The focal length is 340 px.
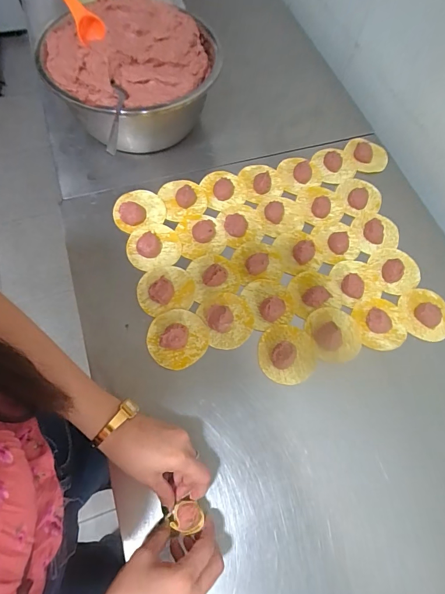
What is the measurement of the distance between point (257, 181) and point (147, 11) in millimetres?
323

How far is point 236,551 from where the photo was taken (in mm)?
390

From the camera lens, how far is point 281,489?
0.418 m

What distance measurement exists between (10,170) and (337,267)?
5.668 ft

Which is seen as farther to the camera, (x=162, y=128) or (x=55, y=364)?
(x=162, y=128)

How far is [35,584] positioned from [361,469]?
0.366 metres

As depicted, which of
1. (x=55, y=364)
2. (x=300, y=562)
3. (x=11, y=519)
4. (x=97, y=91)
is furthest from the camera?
(x=97, y=91)

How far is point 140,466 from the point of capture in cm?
36.0

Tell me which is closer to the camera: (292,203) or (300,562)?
(300,562)

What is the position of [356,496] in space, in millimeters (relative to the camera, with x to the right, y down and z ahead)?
(164, 245, 420)

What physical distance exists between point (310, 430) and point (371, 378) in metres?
0.118

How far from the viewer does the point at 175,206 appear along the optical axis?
1.877ft

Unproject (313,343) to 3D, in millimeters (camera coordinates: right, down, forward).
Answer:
(131, 68, 493)

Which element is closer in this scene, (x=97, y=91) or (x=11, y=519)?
(x=11, y=519)

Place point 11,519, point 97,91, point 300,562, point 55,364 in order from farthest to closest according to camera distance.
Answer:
point 97,91 > point 300,562 > point 55,364 > point 11,519

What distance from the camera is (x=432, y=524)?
409mm

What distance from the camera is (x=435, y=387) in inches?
18.59

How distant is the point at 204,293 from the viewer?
0.514 m

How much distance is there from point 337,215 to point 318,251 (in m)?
0.085

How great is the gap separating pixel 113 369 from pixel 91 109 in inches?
14.96

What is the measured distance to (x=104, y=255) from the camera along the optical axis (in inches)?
20.84

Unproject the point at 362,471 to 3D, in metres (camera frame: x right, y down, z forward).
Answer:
(0.177, 0.220, 0.431)

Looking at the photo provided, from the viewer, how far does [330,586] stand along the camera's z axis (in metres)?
0.382
